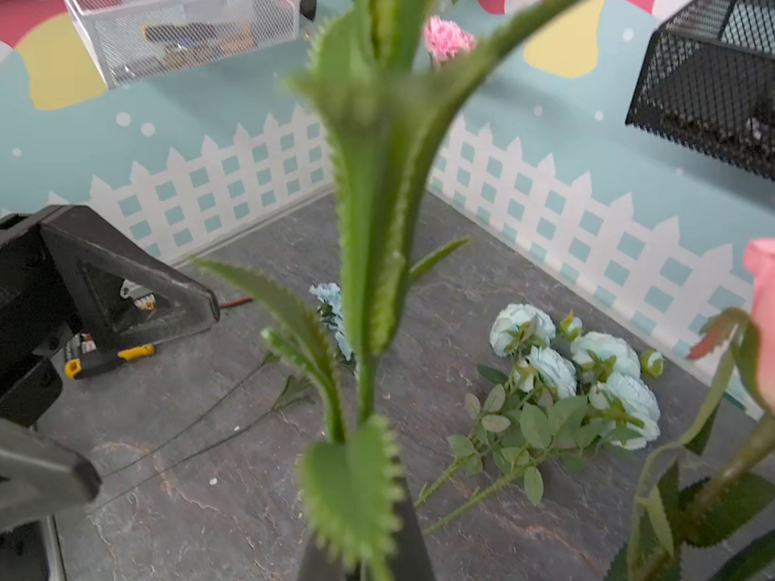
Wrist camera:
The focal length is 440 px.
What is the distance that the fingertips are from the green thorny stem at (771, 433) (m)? About 0.127 m.
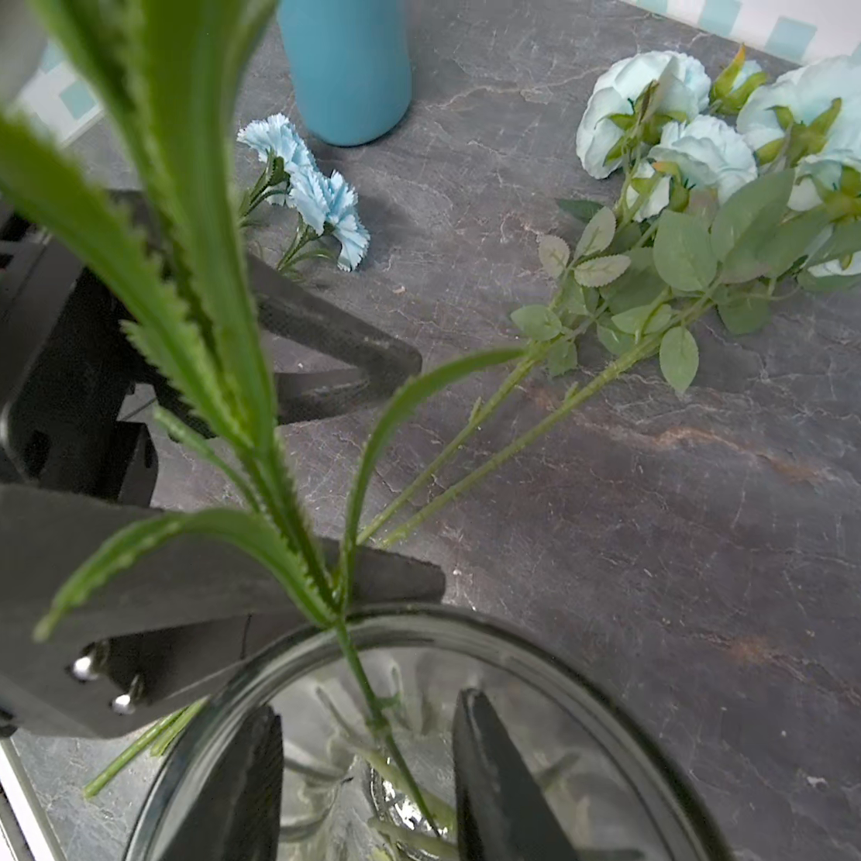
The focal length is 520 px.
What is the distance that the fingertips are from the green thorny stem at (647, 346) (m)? About 0.282 m.
